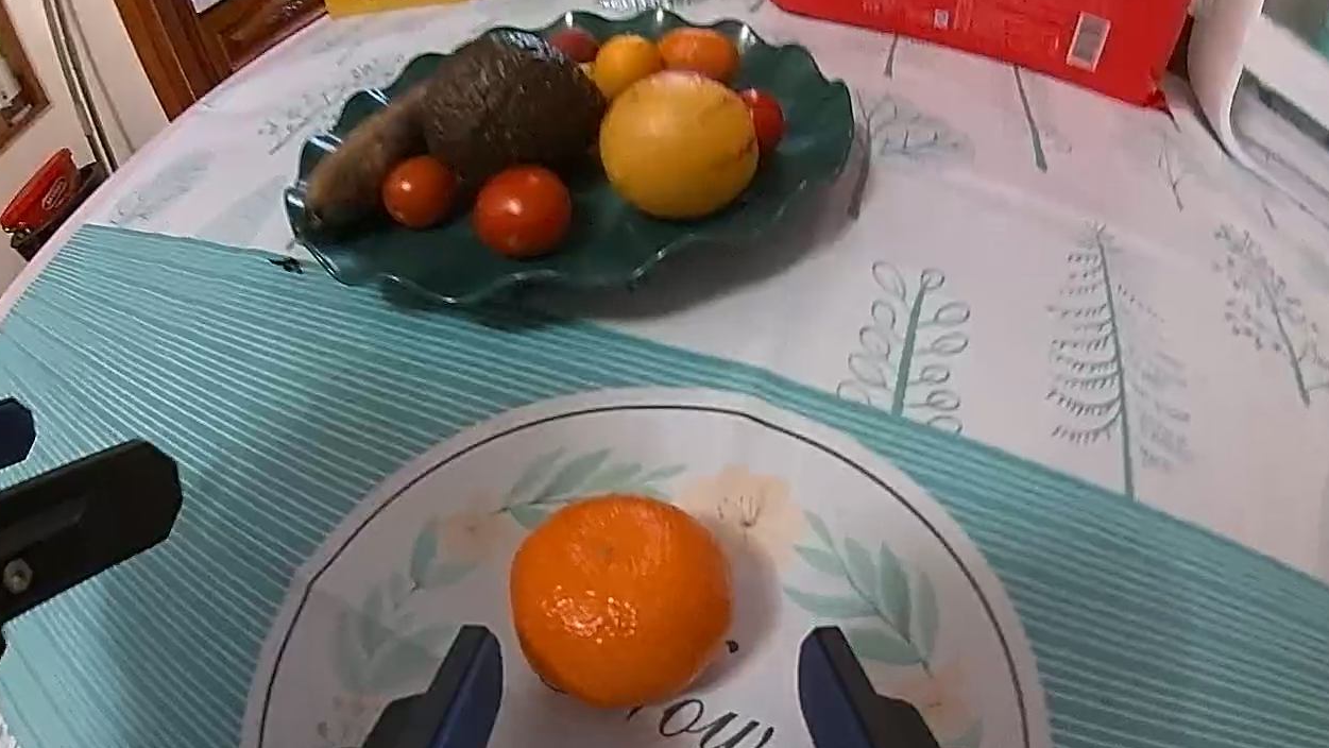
1. Does the orange at (620, 584) measure less than 0.03 m from side to side? Reply YES or NO.
NO
2. Work out how far the dark green plate is from the camera's viewpoint.
0.214 m
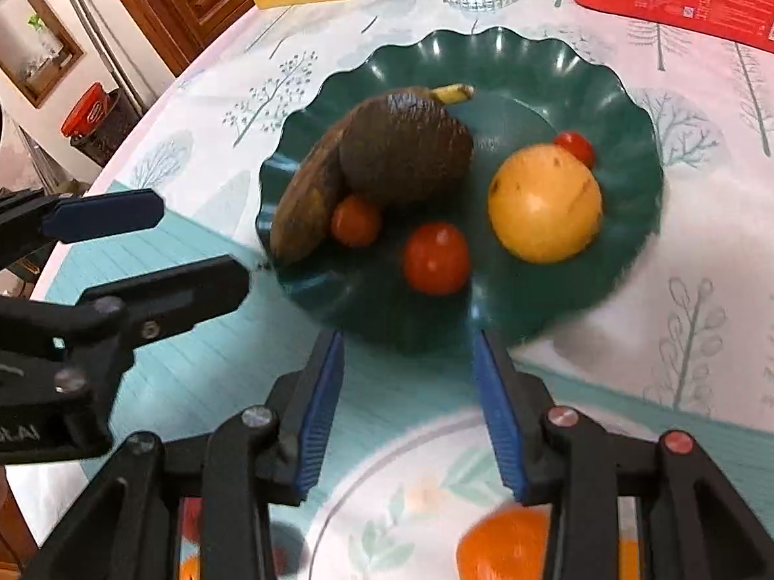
3. Does the glossy red tomato at (437, 268) measure less than 0.06 m from side to side? Reply YES or NO.
YES
4. Work out how far the glossy red tomato at (437, 268) is from the camera's viewpoint.
0.184 m
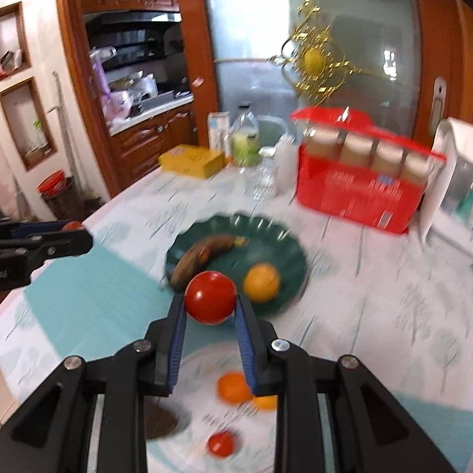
5. Does the small yellow fruit at (262, 281) measure less than 0.1 m from side to side? Reply YES or NO.
YES
6. Work out how far the green plate is from the camera's viewpoint.
0.426 m
